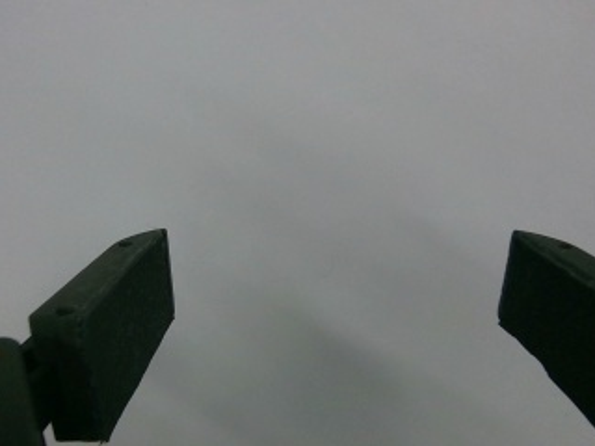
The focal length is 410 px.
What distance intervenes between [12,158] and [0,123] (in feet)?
0.051

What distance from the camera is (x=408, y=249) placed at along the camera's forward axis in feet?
0.514

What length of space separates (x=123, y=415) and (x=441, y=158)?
0.519ft

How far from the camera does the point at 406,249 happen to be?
6.16 inches

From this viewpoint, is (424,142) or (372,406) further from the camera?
(424,142)

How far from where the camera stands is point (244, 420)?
0.377 ft

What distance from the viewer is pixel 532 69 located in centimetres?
23.9

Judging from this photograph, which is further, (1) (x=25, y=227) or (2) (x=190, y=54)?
(2) (x=190, y=54)

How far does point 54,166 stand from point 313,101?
0.105 m

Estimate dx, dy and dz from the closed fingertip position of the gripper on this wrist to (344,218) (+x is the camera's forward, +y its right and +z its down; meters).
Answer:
(0.043, 0.009, -0.008)

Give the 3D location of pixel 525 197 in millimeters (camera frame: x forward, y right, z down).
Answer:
(188, 107, -12)

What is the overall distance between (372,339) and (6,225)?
0.399 feet

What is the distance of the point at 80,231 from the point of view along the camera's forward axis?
0.128 m

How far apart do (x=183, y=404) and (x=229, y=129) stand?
101 mm

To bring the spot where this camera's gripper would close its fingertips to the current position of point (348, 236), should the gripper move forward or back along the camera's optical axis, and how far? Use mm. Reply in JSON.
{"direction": "forward", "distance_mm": 40}

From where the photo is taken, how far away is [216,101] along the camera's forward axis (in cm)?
16.6

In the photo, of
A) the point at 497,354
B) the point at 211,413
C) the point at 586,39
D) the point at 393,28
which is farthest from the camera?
the point at 586,39

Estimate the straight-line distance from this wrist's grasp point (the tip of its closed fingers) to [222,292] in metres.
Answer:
0.042

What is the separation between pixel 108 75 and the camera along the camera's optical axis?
15.9cm

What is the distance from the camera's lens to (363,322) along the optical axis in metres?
0.139

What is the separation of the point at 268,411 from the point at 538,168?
0.173 m

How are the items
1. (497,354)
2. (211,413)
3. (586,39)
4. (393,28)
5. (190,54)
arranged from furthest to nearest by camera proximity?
(586,39) → (393,28) → (190,54) → (497,354) → (211,413)

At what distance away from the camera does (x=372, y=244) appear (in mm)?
154

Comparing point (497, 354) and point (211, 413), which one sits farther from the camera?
point (497, 354)

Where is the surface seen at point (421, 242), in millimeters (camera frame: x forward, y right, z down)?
(160, 49, 8)

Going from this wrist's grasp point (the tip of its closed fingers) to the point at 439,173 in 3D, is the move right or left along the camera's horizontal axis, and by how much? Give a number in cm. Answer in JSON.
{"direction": "right", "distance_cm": 5.4}

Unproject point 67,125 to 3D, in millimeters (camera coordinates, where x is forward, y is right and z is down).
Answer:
(144, -82, -35)
